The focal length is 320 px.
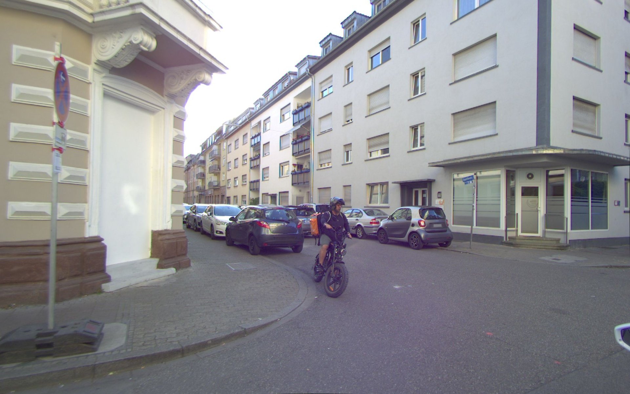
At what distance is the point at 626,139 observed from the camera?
1519 cm

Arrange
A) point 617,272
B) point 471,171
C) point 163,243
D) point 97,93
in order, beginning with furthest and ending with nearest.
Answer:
point 471,171 → point 617,272 → point 163,243 → point 97,93

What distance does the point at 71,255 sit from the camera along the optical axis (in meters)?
4.98

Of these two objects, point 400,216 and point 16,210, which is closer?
point 16,210

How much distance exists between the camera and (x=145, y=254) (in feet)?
22.2

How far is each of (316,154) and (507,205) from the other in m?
15.8

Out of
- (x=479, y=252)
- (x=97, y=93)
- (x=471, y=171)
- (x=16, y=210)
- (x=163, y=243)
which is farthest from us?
(x=471, y=171)

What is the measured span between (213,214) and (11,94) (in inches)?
373

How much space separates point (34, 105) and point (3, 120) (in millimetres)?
407

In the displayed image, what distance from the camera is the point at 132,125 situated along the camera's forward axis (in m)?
6.42

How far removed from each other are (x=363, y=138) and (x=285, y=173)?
12.6 m

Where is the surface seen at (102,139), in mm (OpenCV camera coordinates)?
(-3877, -1033, 5823)

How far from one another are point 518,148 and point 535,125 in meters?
1.16

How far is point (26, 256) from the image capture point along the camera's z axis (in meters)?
4.56

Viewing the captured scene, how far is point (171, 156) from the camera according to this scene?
280 inches

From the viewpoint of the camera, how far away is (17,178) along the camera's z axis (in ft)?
15.2

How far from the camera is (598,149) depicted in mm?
13642

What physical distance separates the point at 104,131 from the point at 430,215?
1017 cm

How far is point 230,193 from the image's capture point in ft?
166

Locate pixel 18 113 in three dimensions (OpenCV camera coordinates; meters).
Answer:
(-4.30, -1.19, 4.65)

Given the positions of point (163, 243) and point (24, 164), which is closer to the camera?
point (24, 164)

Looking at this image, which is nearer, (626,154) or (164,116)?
(164,116)

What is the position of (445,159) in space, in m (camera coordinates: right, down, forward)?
(5.56, -1.68, 14.08)
